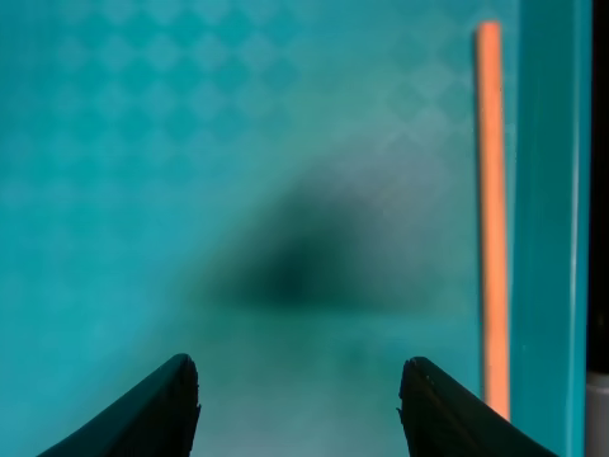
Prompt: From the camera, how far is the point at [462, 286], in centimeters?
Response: It's about 14.0 cm away.

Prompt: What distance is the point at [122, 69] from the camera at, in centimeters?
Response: I'd say 15.0 cm.

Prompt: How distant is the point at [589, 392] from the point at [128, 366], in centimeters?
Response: About 15.2 cm apart.

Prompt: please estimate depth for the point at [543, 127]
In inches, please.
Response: It's roughly 5.3 in from the lens.

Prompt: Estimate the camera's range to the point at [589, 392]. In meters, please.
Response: That's 0.127 m.

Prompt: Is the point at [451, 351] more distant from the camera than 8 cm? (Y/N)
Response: Y

